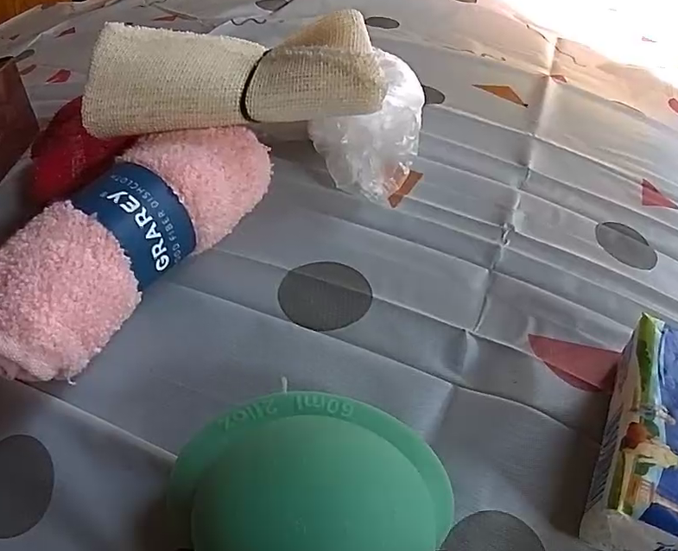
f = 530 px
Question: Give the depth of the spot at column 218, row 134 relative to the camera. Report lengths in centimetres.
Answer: 18.7

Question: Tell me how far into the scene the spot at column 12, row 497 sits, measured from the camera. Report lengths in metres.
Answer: 0.120

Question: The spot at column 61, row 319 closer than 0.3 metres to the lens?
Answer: yes

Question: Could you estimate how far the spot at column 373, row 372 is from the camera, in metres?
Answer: 0.158

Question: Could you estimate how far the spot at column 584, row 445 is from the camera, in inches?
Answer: 5.6

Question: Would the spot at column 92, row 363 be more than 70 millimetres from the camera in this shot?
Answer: yes

